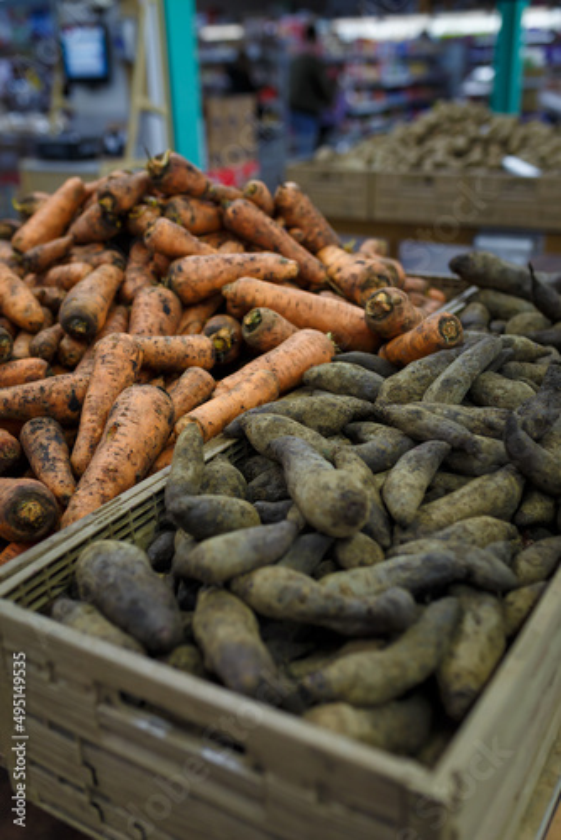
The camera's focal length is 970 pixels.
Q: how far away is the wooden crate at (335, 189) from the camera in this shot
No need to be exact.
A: I'd say 351 cm.
